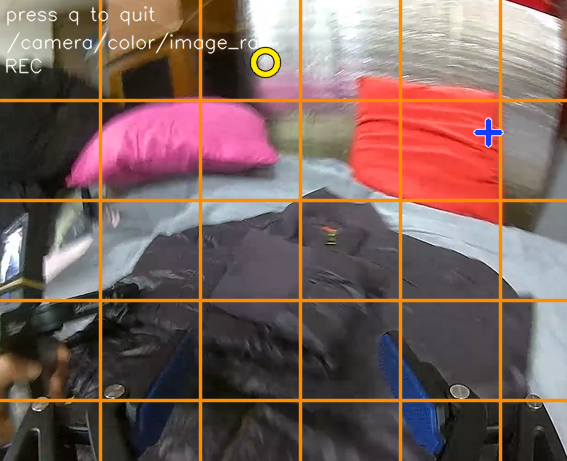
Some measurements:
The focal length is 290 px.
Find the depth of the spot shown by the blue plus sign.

Approximately 54.9 cm.

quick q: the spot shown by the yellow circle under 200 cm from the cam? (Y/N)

Y

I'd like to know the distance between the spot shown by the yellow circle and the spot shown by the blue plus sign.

Straight line: 67.6 cm.

